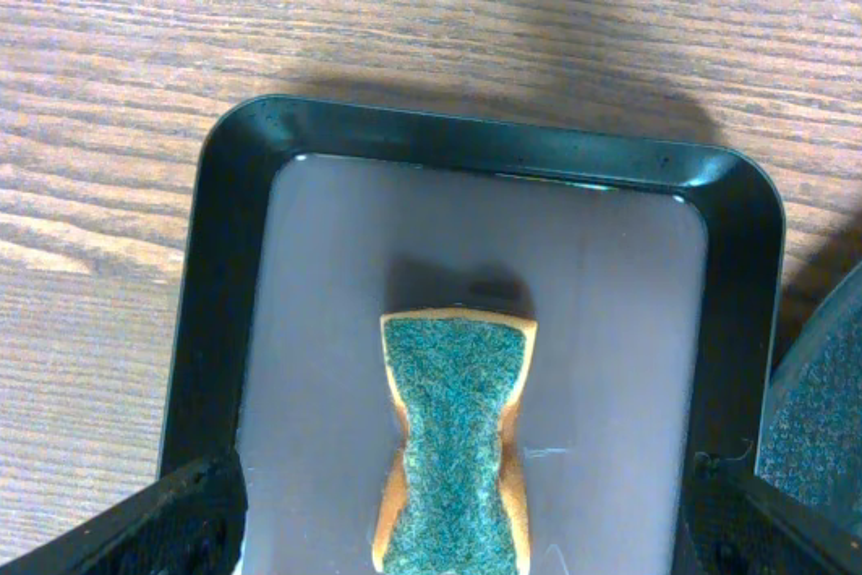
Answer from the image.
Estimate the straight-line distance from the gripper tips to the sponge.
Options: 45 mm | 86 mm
86 mm
